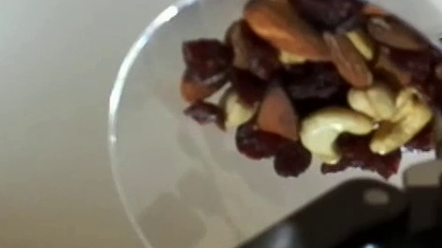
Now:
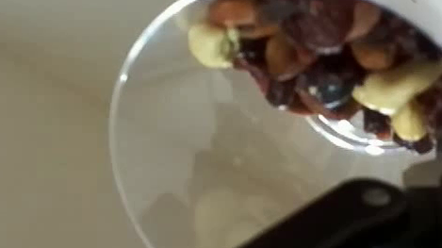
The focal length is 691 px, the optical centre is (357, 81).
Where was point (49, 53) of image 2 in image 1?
[12, 225]
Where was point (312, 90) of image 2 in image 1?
moved
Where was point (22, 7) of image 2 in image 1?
out of view
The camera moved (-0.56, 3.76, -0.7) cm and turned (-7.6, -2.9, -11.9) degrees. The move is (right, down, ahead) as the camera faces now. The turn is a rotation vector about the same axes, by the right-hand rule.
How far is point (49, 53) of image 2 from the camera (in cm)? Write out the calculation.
Same point in image 1: (12, 225)
Lens distortion: small
Corrected for the turn = (12, 225) rotated by (7.6, 2.9, 11.9) degrees = (46, 62)
Parallax in y = 62 − 53 = 9 px, too small to triangulate
Depth by eye ≈ 265.3 cm
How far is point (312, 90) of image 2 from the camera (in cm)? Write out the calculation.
Same point in image 1: it moved, so can't triangulate
Depth by eye ≈ 17.1 cm
